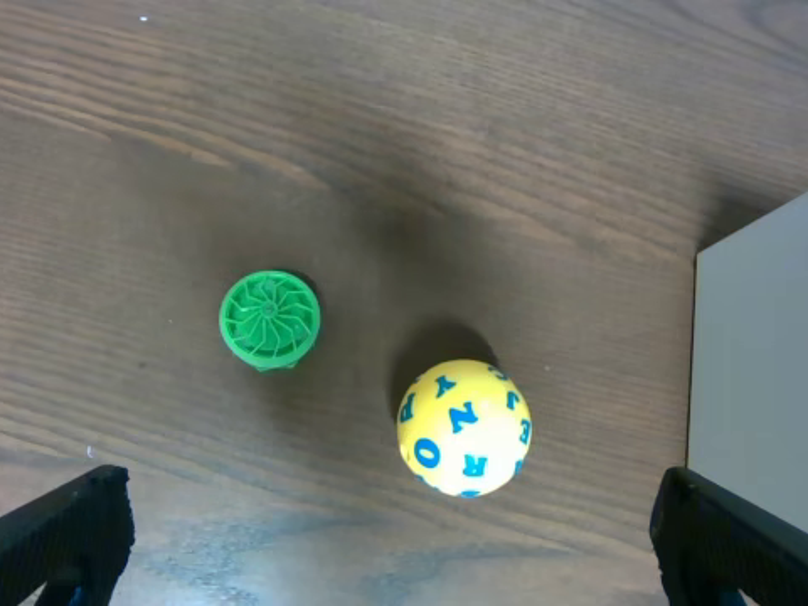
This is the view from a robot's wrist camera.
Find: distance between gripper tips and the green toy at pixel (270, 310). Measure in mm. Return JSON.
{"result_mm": 201}
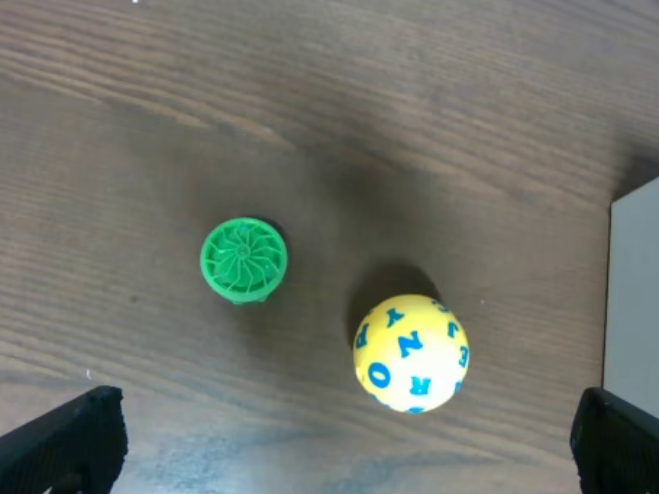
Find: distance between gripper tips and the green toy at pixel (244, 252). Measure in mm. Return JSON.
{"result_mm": 200}
